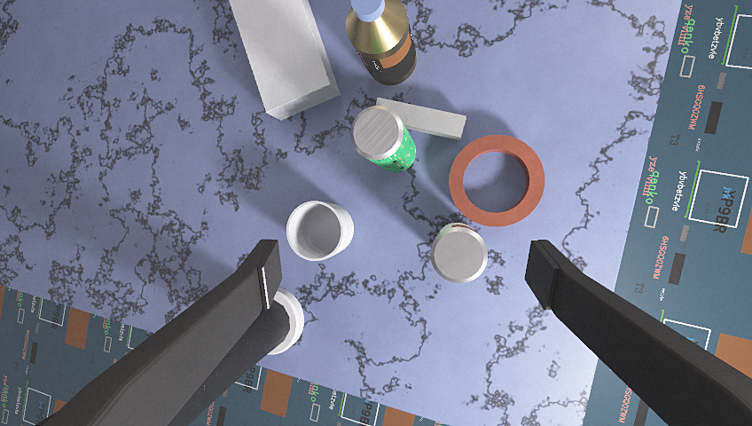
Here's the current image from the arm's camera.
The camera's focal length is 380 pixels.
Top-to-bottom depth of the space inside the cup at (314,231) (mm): 55
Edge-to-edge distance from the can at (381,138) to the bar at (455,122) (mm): 6
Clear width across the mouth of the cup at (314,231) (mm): 67
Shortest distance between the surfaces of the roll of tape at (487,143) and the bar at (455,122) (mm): 13
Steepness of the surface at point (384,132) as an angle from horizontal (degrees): 0
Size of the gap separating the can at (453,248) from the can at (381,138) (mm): 88
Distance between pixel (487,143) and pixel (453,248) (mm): 164
